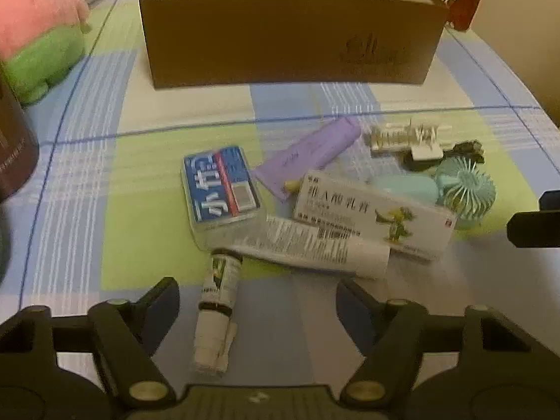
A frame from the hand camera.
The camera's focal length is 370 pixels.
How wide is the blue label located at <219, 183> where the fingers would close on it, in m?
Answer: 0.048 metres.
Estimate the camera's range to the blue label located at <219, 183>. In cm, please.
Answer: 28.7 centimetres.
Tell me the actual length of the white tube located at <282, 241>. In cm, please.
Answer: 10.8 centimetres.
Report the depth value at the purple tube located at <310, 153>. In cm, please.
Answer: 33.7 centimetres.
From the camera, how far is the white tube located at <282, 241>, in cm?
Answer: 28.5 centimetres.
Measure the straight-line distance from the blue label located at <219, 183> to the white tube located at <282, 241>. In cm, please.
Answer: 6.7 centimetres.
